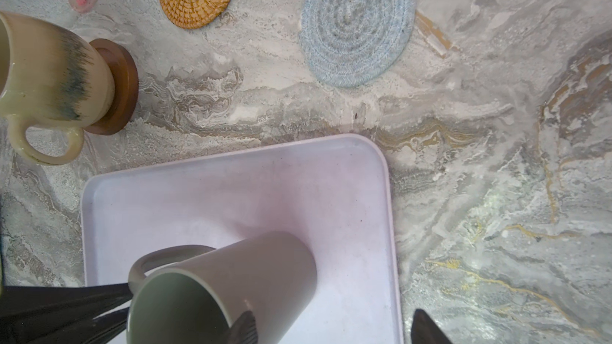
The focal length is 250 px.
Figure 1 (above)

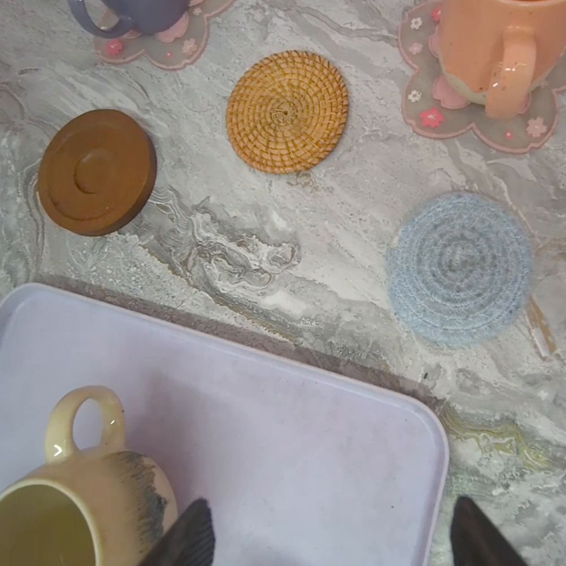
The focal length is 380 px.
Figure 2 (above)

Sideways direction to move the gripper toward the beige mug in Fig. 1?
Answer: Left
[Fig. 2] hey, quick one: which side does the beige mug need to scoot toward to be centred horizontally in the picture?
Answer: Right
